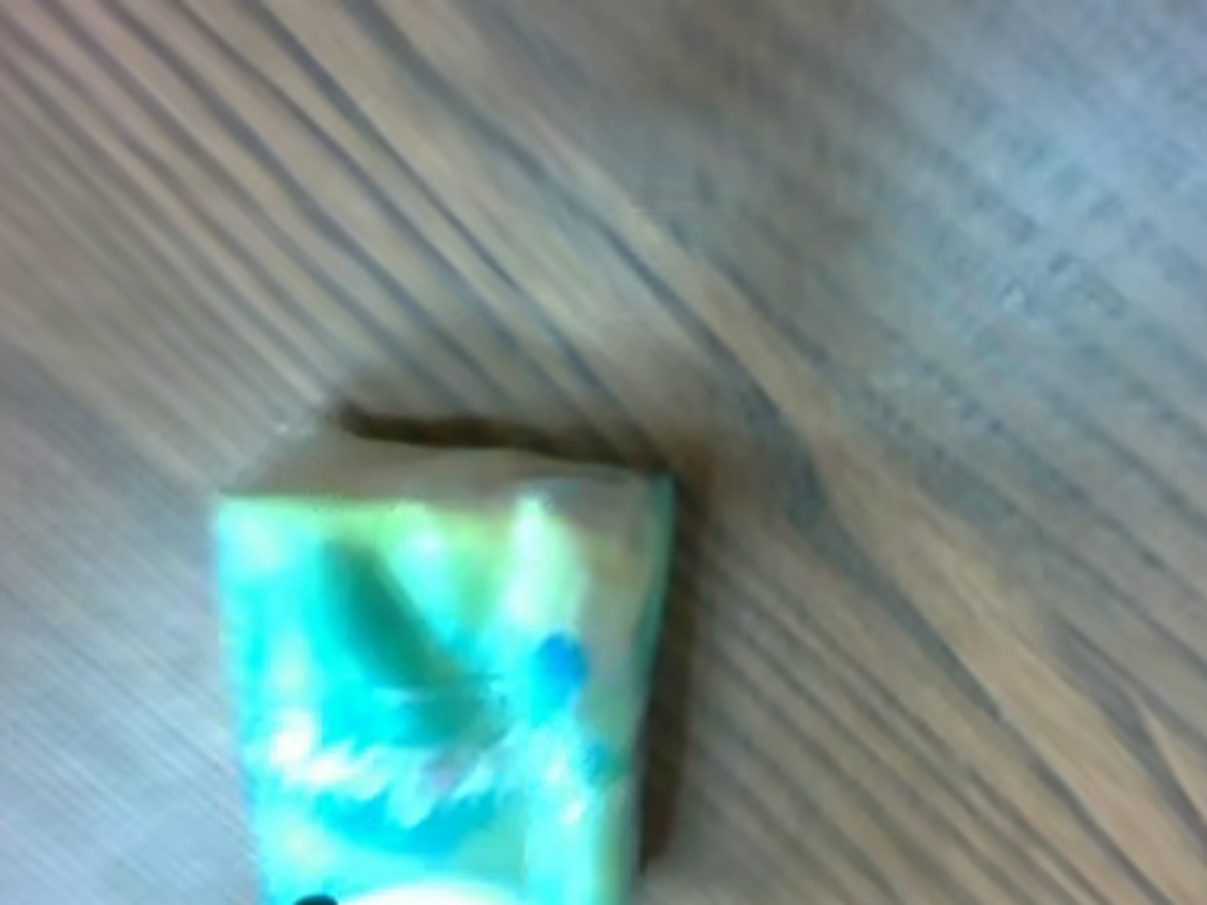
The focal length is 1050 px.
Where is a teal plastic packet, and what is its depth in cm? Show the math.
Position in the image: (442, 578)
Edge pixels: (235, 708), (635, 750)
Apparent size = √((635 − 235)² + (750 − 708)²) = 402 px
Physical size ≈ 4.8 cm
Depth = focal length × physical size ÷ apparent size = 1050 × 4.8 ÷ 402 = 12.5 cm
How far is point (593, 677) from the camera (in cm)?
12.1
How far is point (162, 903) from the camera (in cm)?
17.6
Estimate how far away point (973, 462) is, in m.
0.131
